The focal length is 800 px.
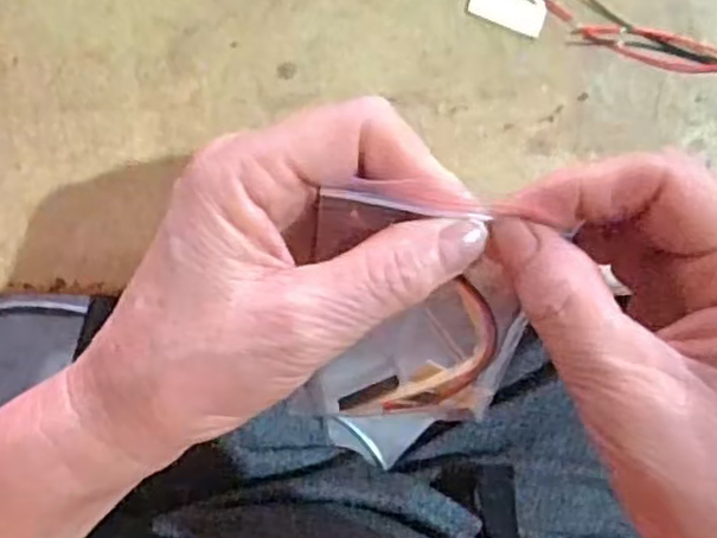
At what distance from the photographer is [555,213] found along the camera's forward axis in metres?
0.214

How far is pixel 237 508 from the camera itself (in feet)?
1.344

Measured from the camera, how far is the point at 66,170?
0.279 m

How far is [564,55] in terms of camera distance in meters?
0.306

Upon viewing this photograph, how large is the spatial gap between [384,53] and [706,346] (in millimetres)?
159

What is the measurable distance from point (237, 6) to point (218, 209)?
0.112m

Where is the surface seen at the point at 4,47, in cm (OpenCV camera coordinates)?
(-12.3, -7.5, 27.9)

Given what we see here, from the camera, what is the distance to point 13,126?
277 millimetres

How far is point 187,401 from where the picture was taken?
209 mm

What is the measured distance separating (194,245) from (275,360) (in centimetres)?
3.7

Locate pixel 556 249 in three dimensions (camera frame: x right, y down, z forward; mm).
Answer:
(51, -4, 210)

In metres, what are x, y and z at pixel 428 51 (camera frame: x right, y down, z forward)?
(0.025, -0.078, 0.300)

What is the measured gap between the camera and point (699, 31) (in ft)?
1.036

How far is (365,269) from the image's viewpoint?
0.210 metres

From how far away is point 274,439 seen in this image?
48.1 centimetres
